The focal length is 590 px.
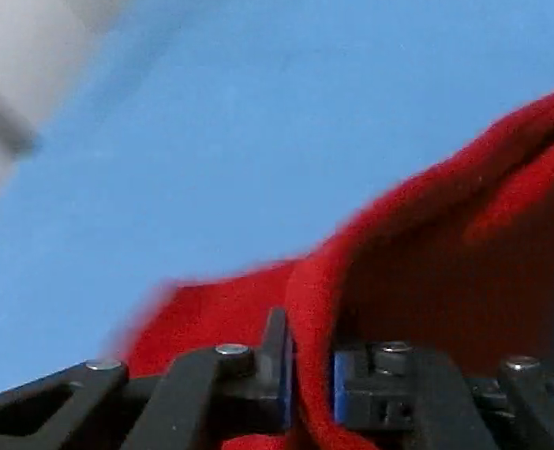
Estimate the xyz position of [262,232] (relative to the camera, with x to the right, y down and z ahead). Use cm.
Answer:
(-1.0, 0.5, 41.4)

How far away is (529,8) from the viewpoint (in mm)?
401

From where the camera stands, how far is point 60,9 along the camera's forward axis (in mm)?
1415

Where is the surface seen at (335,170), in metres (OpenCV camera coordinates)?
(0.041, -0.038, 0.412)

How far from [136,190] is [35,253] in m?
0.158

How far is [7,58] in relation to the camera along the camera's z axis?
4.088ft

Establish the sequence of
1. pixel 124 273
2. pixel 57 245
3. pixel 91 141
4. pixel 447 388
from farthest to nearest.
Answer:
pixel 91 141, pixel 57 245, pixel 124 273, pixel 447 388

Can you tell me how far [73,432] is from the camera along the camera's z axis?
7.2cm

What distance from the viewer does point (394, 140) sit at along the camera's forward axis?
39.4cm

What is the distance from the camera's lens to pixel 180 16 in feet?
3.042

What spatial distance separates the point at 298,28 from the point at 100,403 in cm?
59.0

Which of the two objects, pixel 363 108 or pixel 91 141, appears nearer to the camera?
pixel 363 108

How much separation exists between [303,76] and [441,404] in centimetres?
48.5

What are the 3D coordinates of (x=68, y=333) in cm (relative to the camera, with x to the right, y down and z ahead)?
(-18.1, 9.5, 48.4)

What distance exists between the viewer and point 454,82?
0.397m

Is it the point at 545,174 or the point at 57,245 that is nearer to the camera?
the point at 545,174

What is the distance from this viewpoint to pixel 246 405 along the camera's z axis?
0.096m

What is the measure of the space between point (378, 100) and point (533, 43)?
126mm

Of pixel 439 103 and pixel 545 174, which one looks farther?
pixel 439 103

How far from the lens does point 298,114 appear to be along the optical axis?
494 millimetres

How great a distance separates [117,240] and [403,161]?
0.286 meters

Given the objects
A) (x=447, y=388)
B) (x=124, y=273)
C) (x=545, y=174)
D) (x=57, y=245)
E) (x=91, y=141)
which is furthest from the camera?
(x=91, y=141)

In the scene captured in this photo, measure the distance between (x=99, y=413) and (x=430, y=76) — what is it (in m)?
0.392
